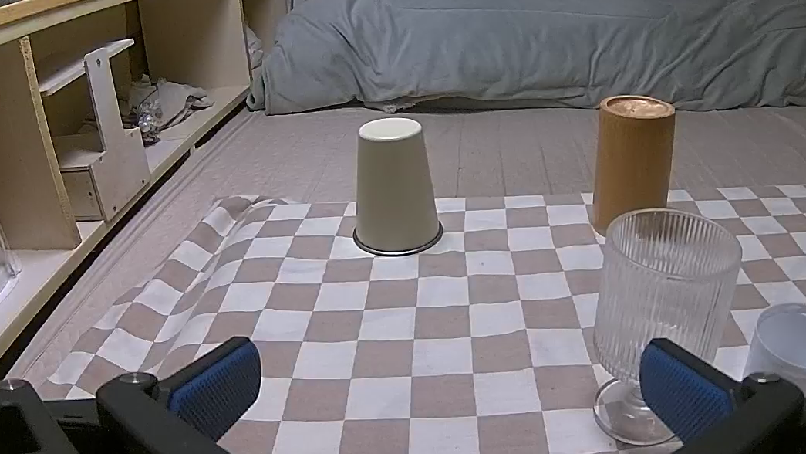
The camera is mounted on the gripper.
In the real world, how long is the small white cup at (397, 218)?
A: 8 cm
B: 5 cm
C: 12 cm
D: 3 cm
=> C
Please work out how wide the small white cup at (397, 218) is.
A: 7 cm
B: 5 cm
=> A
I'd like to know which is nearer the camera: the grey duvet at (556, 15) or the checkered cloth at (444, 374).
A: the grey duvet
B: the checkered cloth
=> B
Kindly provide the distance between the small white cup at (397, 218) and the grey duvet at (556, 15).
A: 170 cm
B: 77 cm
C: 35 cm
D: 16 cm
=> B
